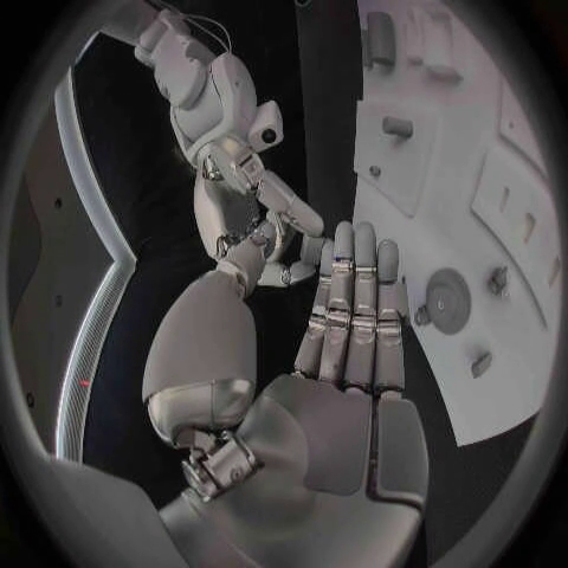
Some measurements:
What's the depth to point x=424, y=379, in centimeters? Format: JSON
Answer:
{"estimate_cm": 17.6}
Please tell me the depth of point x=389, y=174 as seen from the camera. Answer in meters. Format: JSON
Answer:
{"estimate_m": 0.176}
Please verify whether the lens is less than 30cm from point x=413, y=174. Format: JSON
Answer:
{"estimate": true}
